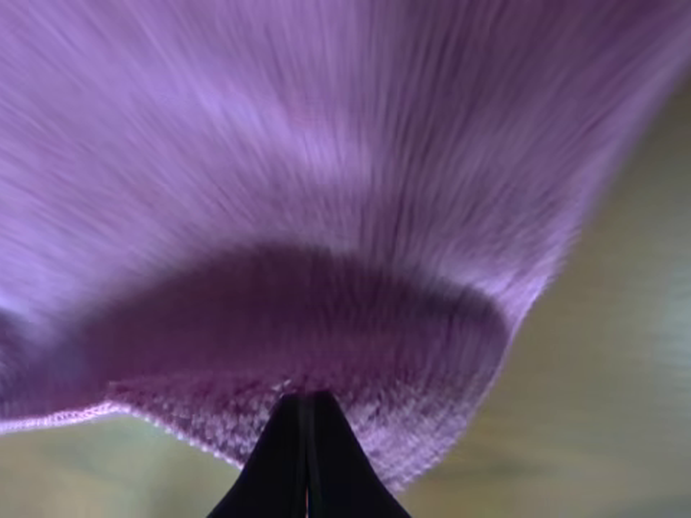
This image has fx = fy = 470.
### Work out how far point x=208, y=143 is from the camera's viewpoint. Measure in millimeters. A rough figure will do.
107

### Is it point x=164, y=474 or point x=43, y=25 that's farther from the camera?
point x=164, y=474

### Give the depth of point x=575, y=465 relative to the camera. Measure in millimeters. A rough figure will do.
185

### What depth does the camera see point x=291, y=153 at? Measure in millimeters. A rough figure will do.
108

